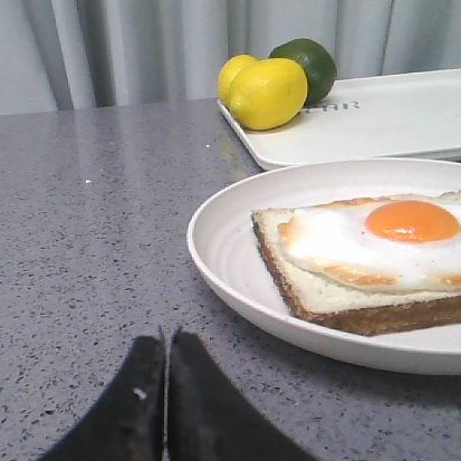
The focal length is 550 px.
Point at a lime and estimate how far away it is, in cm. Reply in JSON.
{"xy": [307, 63], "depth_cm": 55.2}
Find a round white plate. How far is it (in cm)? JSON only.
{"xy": [233, 261], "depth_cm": 29.2}
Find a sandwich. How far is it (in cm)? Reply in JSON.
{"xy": [397, 257], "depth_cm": 24.4}
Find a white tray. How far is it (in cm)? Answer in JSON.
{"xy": [431, 112], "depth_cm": 54.0}
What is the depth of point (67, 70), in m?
0.659
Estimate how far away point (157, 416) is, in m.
0.094
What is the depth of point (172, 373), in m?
0.106
